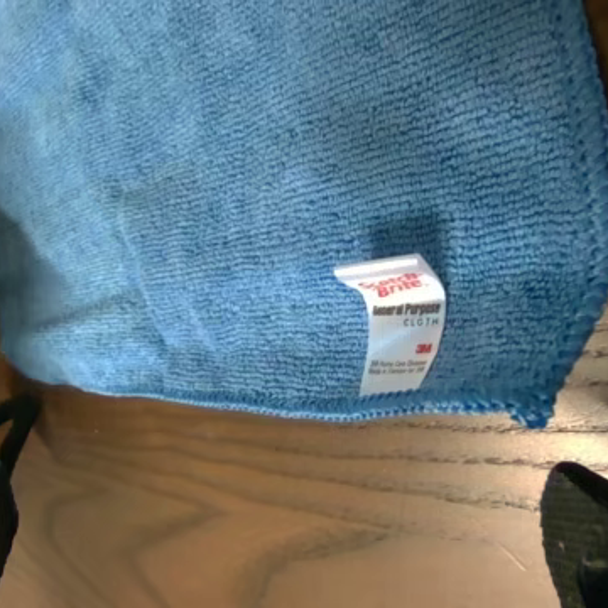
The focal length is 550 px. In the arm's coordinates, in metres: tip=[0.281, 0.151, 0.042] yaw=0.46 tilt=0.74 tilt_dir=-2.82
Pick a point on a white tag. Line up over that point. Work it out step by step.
White tag: at (397, 284)
Spot straight below the gripper: (383, 419)
Offset right in the image ≈ -0.004 m
Offset up in the image ≈ 0.029 m
Image right, in the arm's axes = (cos(yaw), sin(yaw)) = (cos(0.46), sin(0.46)) = (0.896, 0.444)
Image up, in the arm's axes = (-sin(yaw), cos(yaw)) = (-0.444, 0.896)
Move = offset right · image right + offset up · image up = -0.004 · (0.896, 0.444) + 0.029 · (-0.444, 0.896) = (-0.016, 0.024) m
Goal = tip + move = (0.281, 0.151) + (-0.016, 0.024) = (0.265, 0.175) m
Length of the move = √((-0.016)² + 0.024²) = 0.029 m
Lined up already (within 0.02 m)? 0.029 ≥ 0.02, so no
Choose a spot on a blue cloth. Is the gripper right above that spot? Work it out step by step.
Blue cloth: at (213, 146)
Spot straight below the gripper: (383, 419)
Offset right in the image ≈ -0.071 m
Offset up in the image ≈ 0.055 m
Image right, in the arm's axes = (cos(yaw), sin(yaw)) = (cos(0.46), sin(0.46)) = (0.896, 0.444)
Image up, in the arm's axes = (-sin(yaw), cos(yaw)) = (-0.444, 0.896)
Move = offset right · image right + offset up · image up = -0.071 · (0.896, 0.444) + 0.055 · (-0.444, 0.896) = (-0.088, 0.018) m
Goal = tip + move = (0.281, 0.151) + (-0.088, 0.018) = (0.193, 0.169) m
Length of the move = √((-0.088)² + 0.018²) = 0.090 m
Lined up (within 0.02 m)? 0.090 ≥ 0.02, so no
